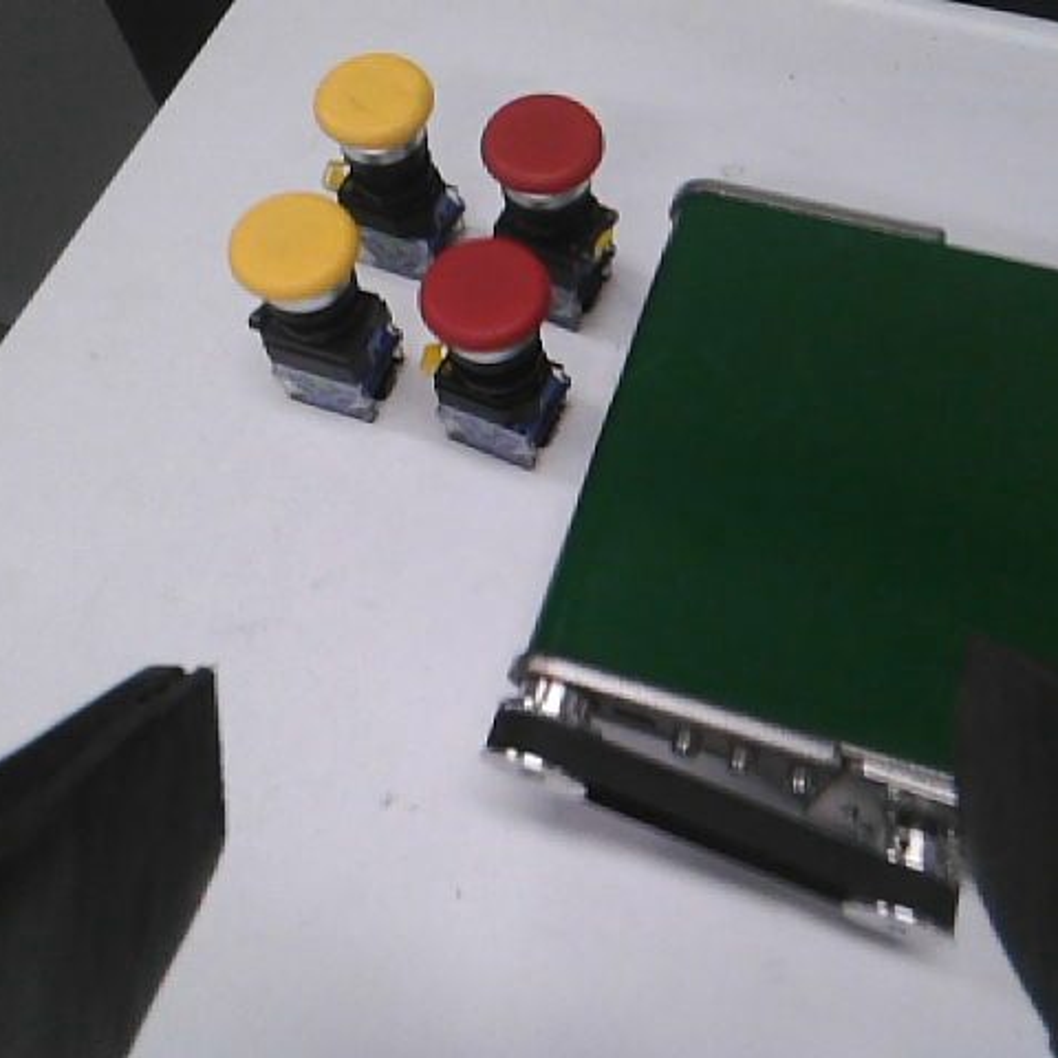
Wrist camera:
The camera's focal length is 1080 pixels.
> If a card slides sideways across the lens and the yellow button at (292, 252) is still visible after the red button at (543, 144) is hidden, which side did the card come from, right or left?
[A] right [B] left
A
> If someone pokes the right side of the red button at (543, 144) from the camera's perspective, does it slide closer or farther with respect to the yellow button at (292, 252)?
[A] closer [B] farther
A
